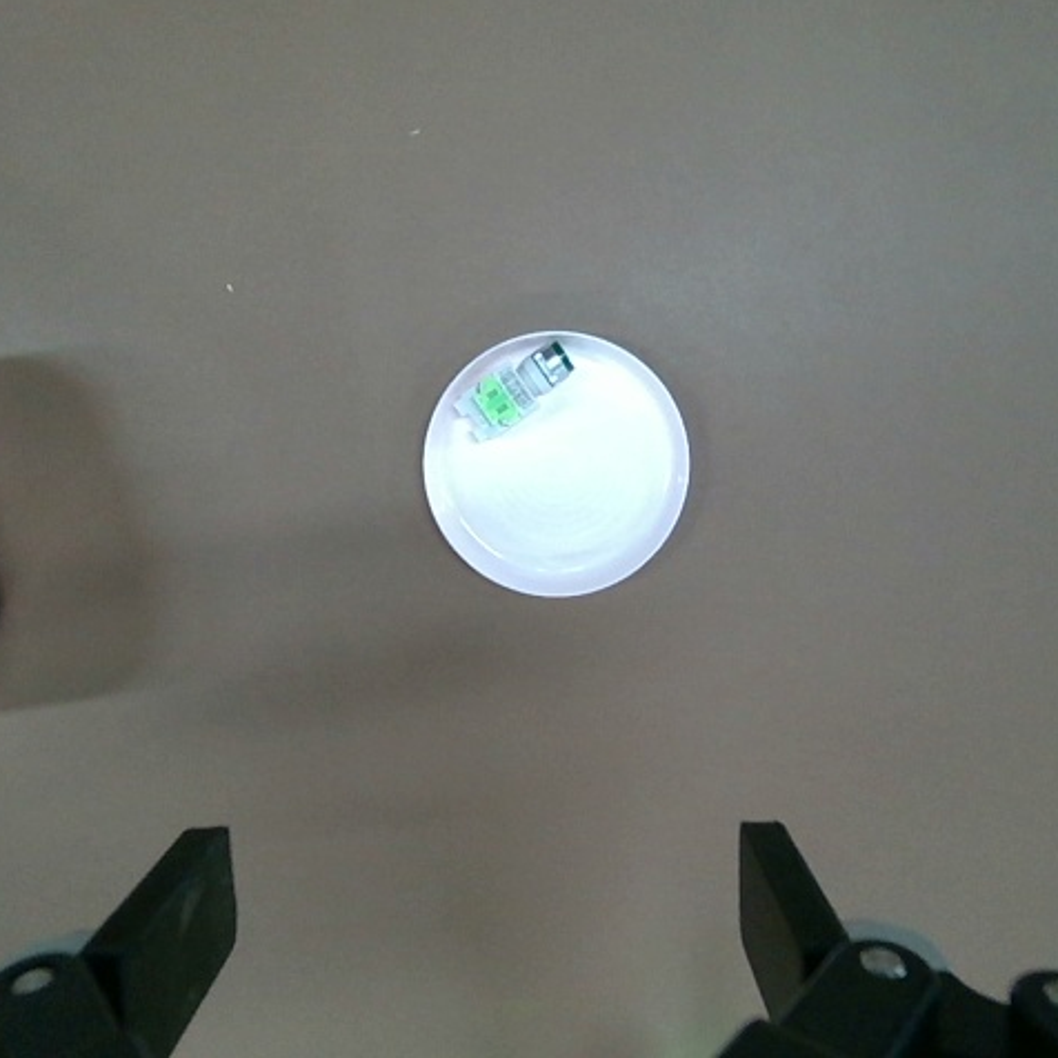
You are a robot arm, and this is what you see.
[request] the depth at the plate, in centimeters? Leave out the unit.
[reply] 61.6
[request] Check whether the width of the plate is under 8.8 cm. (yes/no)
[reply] No
